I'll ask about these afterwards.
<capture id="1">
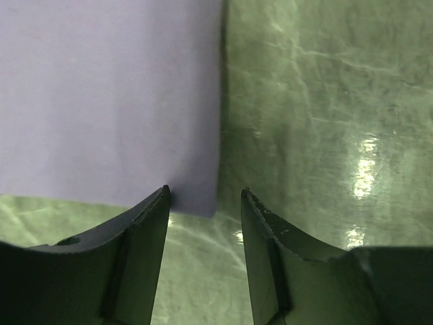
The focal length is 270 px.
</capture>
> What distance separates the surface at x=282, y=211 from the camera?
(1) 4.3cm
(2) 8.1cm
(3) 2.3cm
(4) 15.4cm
(4) 15.4cm
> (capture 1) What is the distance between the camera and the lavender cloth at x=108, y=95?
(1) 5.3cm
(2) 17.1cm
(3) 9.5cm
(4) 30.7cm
(2) 17.1cm
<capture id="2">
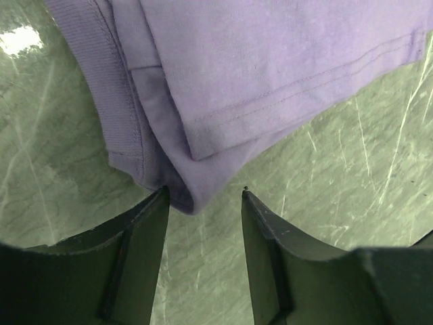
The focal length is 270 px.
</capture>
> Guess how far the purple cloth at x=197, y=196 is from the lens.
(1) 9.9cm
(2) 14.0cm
(2) 14.0cm
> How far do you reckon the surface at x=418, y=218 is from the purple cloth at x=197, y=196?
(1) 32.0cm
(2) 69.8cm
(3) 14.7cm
(1) 32.0cm
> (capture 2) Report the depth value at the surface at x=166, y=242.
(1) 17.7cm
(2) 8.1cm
(1) 17.7cm
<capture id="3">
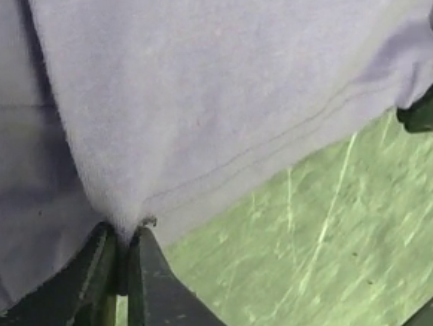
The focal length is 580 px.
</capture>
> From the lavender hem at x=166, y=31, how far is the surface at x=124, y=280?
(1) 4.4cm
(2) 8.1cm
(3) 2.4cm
(2) 8.1cm
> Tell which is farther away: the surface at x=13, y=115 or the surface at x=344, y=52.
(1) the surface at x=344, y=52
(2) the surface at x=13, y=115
(1) the surface at x=344, y=52
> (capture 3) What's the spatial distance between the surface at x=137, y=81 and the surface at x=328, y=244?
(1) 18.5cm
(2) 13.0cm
(1) 18.5cm
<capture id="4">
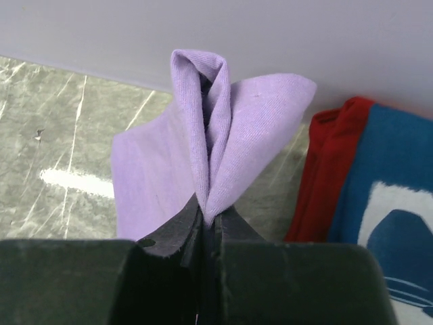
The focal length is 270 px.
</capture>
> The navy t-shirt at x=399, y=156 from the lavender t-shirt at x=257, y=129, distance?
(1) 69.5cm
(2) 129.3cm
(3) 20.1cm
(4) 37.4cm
(3) 20.1cm
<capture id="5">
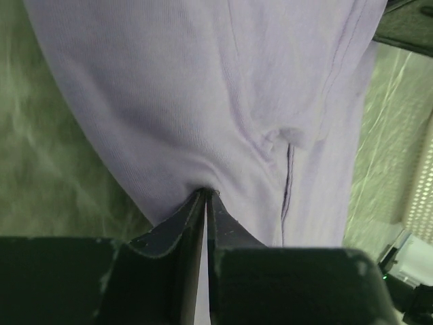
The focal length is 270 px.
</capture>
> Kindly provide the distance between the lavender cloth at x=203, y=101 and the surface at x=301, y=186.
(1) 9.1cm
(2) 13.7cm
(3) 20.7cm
(2) 13.7cm
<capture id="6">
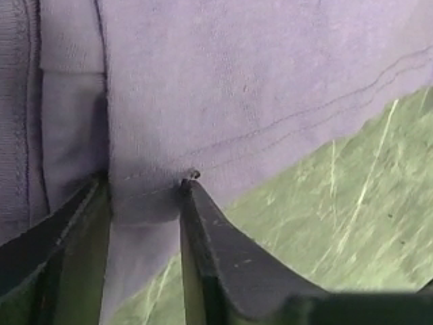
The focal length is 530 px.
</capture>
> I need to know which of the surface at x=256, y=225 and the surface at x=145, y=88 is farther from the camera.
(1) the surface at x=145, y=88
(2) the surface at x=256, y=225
(2) the surface at x=256, y=225
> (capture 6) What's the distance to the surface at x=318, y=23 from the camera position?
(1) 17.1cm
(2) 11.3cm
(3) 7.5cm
(1) 17.1cm
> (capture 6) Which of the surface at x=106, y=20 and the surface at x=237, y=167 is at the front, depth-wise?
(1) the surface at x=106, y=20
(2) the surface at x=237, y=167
(1) the surface at x=106, y=20
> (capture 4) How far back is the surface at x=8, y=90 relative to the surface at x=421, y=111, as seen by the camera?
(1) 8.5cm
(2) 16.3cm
(1) 8.5cm
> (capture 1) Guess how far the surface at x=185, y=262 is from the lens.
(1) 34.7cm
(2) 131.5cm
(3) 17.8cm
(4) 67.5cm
(3) 17.8cm
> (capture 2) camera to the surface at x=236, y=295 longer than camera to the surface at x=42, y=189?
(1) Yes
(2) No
(1) Yes
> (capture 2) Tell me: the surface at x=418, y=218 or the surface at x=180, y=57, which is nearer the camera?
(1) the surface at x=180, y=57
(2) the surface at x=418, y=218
(1) the surface at x=180, y=57
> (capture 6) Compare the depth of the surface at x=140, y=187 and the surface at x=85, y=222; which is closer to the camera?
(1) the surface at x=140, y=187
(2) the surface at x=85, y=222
(2) the surface at x=85, y=222
